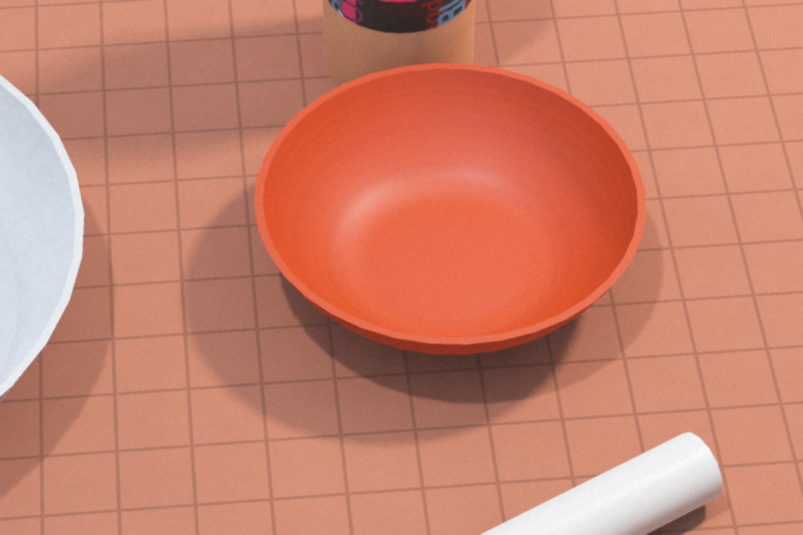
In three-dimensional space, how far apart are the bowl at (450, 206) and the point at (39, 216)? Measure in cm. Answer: That's roughly 15.5 cm.
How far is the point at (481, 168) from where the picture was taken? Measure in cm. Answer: I'd estimate 103.2 cm.
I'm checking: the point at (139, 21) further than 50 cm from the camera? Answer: yep
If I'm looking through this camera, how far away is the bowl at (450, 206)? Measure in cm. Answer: Looks like 102.5 cm.
